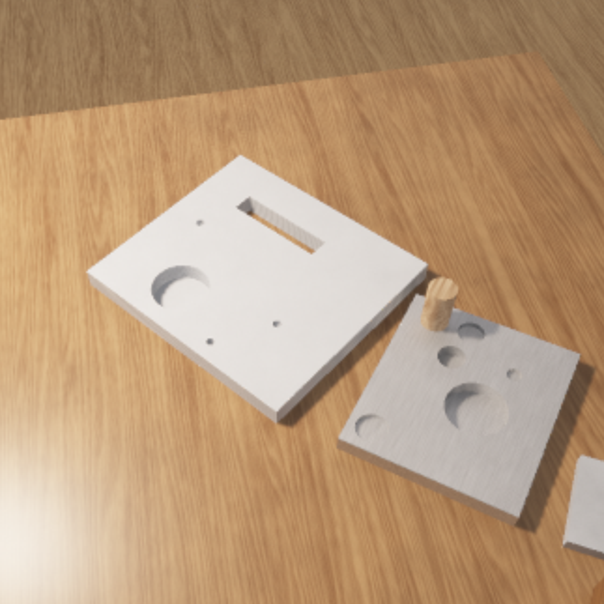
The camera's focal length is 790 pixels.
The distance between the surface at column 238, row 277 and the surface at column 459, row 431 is 8 inches.
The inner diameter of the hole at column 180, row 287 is 2 inches.
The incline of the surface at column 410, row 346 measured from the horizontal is 0°.
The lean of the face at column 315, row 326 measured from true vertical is 90°.
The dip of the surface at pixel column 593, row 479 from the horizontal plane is 0°.
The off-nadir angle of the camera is 40°.
